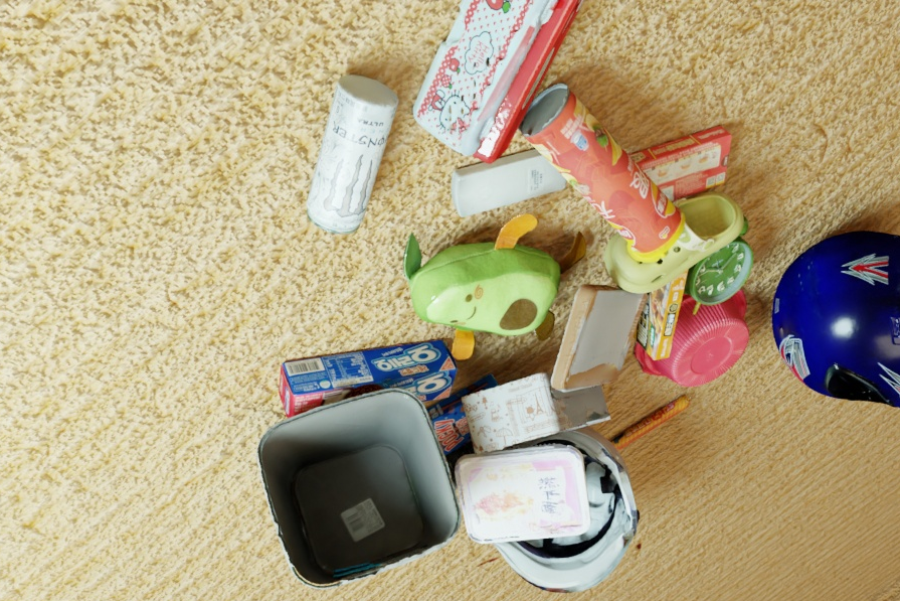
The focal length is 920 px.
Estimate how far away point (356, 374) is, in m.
1.09
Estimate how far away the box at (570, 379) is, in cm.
117.4
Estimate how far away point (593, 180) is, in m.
0.97
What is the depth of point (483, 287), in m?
1.04
